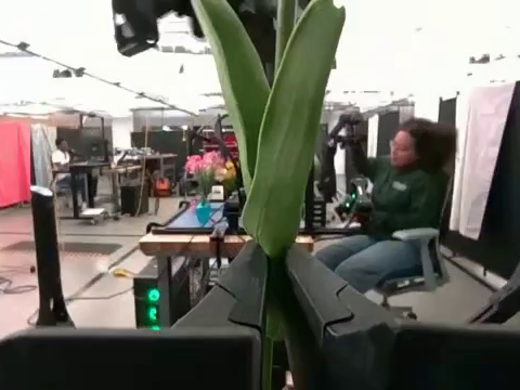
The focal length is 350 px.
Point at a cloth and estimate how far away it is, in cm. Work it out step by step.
Position in the image: (482, 112)
Edge pixels: (454, 228), (487, 87)
Span in pixels = √((487 - 454)² + (228 - 87)²) = 145 px
Physical span ≈ 129.5 cm
Distance = focal length · physical span / span in pixels = 350 · 129.5 / 145 = 312.6 cm
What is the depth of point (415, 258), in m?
1.710
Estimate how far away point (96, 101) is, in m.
5.416
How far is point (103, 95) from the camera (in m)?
5.388
